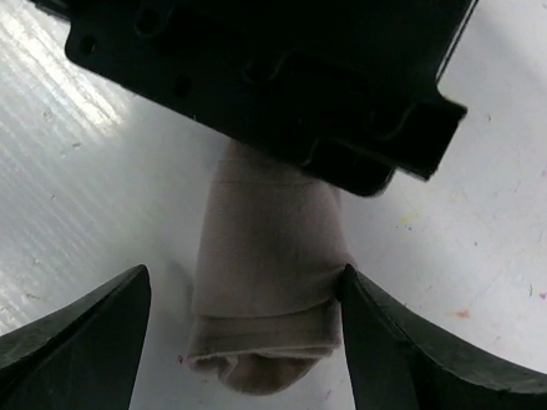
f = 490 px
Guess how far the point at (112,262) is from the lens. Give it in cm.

17cm

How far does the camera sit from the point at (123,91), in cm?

18cm

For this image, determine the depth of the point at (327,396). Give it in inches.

7in

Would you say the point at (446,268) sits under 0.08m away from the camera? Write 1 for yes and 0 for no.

0

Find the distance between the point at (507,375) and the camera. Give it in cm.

7cm

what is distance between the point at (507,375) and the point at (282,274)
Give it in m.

0.08m

